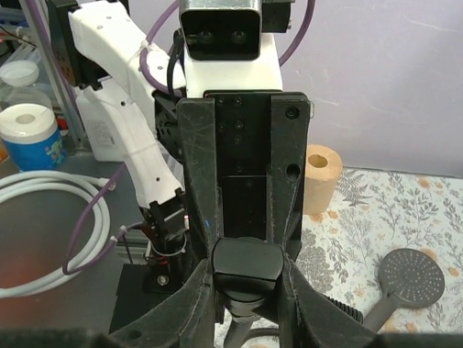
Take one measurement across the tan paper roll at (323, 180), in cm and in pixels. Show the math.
Real size ≈ 13.5 cm
Edges: (322, 211), (325, 147)
Size in the image = √((325 - 322)² + (211 - 147)²) = 64 px
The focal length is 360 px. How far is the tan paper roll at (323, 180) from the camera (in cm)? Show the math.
Distance = focal length · real size / size in the image = 360 · 13.5 / 64 = 75.9 cm
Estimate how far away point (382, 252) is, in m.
0.73
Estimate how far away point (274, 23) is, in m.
0.20
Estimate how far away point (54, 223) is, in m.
0.70
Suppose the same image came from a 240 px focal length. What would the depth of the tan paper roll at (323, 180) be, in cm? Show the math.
Distance = focal length · real size / size in the image = 240 · 13.5 / 64 = 50.6 cm
